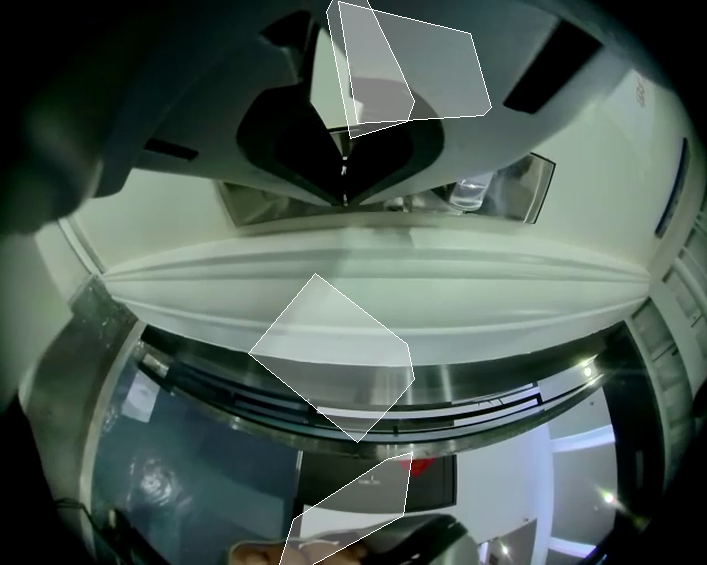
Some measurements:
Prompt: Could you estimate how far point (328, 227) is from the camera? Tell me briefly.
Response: Close to 140 millimeters.

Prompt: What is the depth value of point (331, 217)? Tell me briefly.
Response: It's about 135 millimeters away.

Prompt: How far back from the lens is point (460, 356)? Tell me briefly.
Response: Looks like 292 millimeters.

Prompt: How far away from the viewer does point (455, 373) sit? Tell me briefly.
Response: 302 millimeters, roughly.

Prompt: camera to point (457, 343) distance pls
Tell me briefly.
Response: 257 millimeters, roughly.

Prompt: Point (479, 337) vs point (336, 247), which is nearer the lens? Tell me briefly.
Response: The nearer one is point (336, 247).

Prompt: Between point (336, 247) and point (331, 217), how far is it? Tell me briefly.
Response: Around 27 millimeters.

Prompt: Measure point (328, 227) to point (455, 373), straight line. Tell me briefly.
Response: approx 382 millimeters

